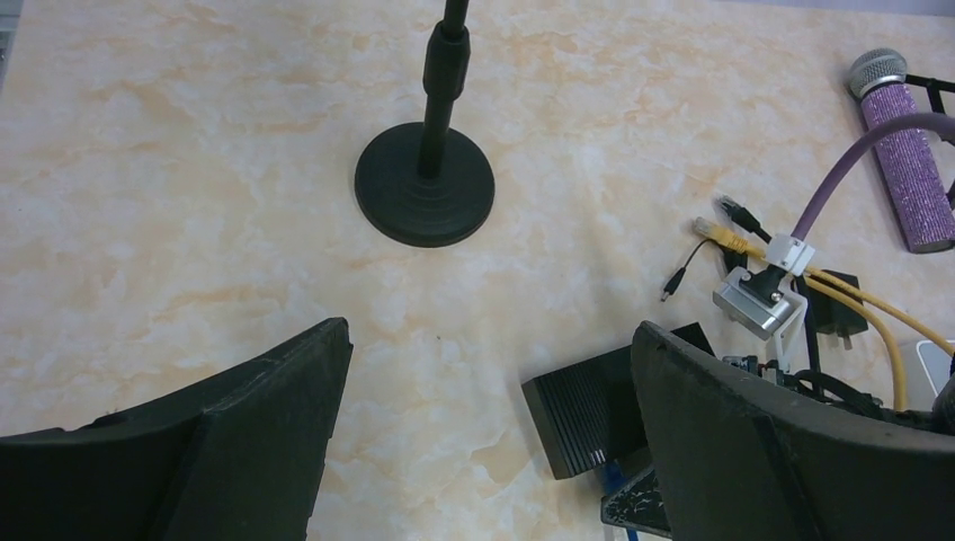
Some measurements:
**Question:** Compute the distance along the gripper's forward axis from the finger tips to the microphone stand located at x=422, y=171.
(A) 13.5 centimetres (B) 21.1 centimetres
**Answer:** B

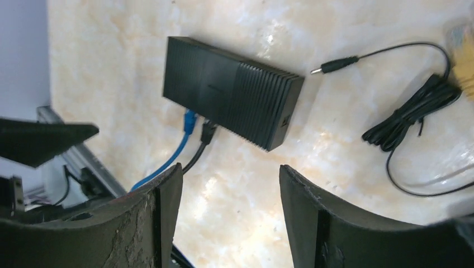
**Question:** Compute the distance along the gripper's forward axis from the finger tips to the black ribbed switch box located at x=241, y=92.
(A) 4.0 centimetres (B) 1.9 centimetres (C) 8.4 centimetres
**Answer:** C

